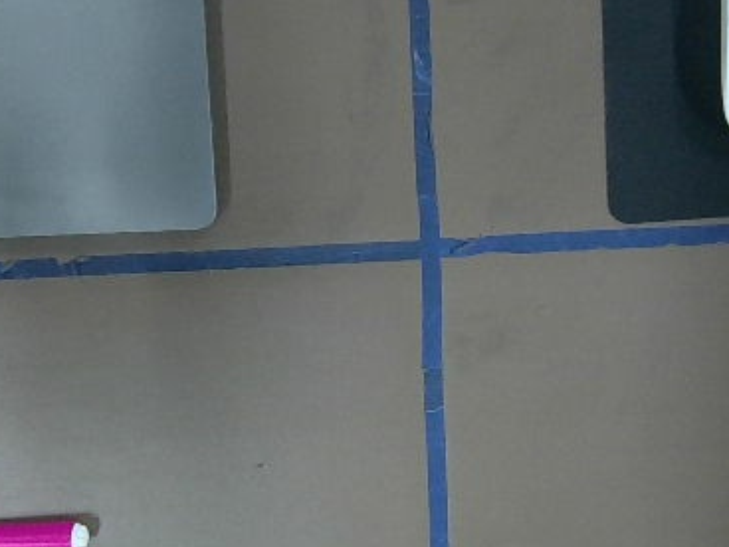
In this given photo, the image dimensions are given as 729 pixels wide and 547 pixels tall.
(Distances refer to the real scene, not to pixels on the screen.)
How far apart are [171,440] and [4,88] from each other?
0.20m

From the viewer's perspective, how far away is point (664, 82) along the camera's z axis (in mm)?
464

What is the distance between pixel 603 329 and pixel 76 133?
0.929 ft

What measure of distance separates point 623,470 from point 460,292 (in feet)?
0.42

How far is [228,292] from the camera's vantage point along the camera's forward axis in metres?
0.47

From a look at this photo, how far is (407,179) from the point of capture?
0.47 meters

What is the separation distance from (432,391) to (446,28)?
0.597ft

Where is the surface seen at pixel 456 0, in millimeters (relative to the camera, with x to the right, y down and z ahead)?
(45, -132, 459)

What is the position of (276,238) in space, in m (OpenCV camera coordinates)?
(-0.045, -0.018, 0.470)

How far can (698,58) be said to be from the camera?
463 millimetres

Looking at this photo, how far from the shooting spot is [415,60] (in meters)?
0.46

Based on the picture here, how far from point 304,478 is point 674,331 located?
8.18 inches

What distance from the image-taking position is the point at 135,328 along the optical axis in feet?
1.56

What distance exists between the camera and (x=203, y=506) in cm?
48.5

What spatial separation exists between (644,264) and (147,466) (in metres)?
0.28

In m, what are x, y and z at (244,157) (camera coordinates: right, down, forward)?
(-0.060, -0.058, 0.466)

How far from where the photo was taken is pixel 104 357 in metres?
0.48

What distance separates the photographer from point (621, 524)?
0.49 meters
